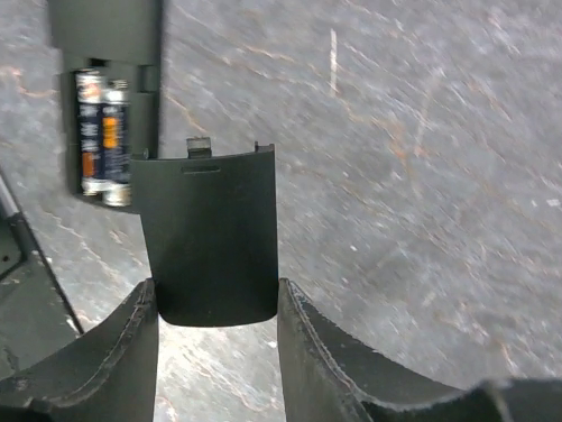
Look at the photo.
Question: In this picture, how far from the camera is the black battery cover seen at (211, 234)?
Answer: Maybe 13.1 centimetres.

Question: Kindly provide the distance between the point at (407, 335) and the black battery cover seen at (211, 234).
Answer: About 26.6 centimetres, straight-line.

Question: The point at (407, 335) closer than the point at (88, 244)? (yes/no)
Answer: yes

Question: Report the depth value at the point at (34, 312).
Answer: I'd say 39.4 centimetres.

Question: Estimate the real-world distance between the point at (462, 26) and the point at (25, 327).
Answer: That's roughly 45.7 centimetres.

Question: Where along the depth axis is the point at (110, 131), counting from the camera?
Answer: It's about 15.8 centimetres away.

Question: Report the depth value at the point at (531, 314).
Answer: Estimated at 35.5 centimetres.

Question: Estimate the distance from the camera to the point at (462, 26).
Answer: Somewhere near 44.3 centimetres.

